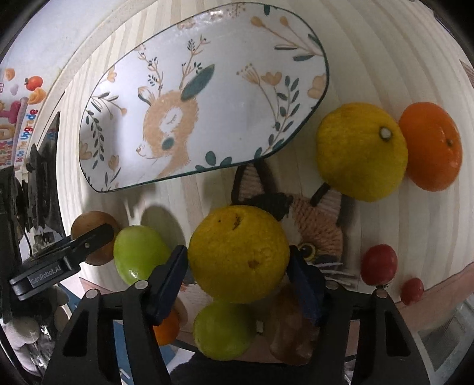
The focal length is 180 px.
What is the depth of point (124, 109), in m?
0.158
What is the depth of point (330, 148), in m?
0.080
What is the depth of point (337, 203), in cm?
11.8
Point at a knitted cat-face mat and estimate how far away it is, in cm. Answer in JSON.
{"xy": [314, 225], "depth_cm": 12.5}
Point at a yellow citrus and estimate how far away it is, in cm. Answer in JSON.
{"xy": [238, 255], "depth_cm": 9.0}
